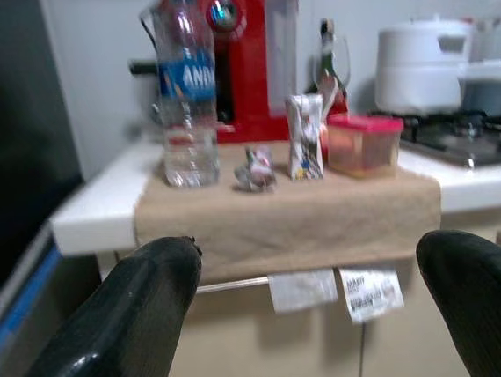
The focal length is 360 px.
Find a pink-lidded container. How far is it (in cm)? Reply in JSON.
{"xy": [362, 141], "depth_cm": 40.4}
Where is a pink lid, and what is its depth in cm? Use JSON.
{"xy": [364, 123], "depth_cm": 41.2}
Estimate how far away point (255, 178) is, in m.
0.376
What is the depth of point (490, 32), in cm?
80.0
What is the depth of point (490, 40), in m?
0.803
